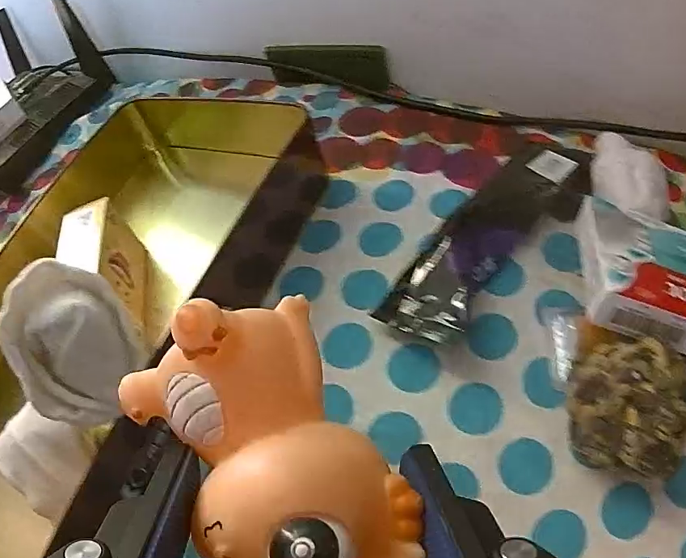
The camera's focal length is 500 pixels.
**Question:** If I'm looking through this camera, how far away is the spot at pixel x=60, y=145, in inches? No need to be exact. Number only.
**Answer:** 16

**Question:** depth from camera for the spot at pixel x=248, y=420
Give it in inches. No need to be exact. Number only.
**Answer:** 4

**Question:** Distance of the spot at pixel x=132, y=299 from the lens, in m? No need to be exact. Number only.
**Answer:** 0.24

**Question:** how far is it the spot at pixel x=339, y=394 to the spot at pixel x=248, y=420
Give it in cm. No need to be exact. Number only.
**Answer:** 13

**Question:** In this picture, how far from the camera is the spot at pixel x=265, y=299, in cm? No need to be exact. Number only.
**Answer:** 26

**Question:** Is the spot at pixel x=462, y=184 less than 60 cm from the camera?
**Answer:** yes

